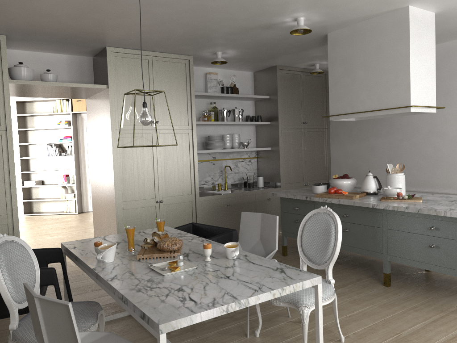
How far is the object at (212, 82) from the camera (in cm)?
549.2
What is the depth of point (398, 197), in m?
3.419
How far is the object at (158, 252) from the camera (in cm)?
258.0
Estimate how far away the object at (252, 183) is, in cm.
575.2
